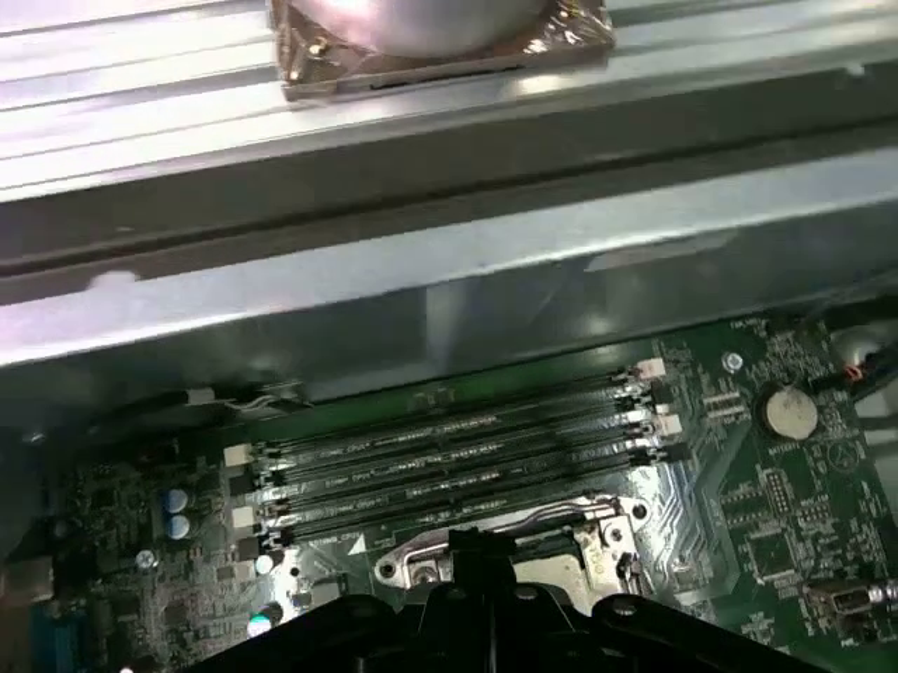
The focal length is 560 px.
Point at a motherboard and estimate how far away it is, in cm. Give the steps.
Location: (724, 477)
Edges: (65, 494), (883, 494)
Apparent size = 883 - 65 = 818 px
True size ~ 31.0 cm
Distance from the camera = focal length * true size / apparent size = 560 * 31.0 / 818 = 21.2 cm
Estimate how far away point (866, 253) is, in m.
0.153
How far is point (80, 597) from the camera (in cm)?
19.4
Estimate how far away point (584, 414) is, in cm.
21.2
